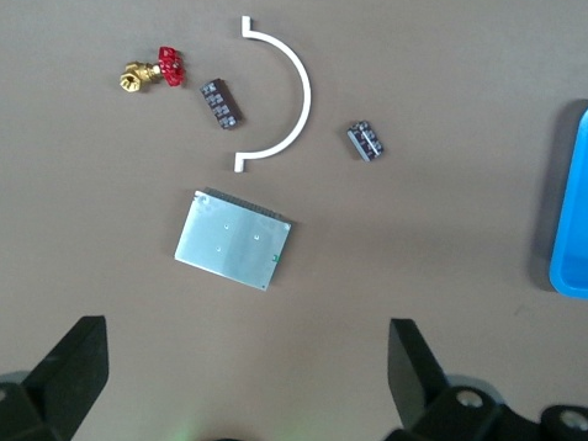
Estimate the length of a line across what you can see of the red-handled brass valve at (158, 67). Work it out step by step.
Physical size ~ 7.4 cm
Edge pixels: (123, 73), (182, 64)
Size in pixels = sqrt((182 - 123)**2 + (73 - 64)**2) = 60 px
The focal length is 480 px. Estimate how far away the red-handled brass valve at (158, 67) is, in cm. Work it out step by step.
Distance from the camera = focal length * physical size / size in pixels = 480 * 7.4 / 60 = 59.2 cm
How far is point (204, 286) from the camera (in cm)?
67.5
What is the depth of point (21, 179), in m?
0.659
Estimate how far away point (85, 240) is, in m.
0.670
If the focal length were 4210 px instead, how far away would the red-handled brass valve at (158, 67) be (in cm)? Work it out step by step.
Distance from the camera = focal length * physical size / size in pixels = 4210 * 7.4 / 60 = 519.2 cm
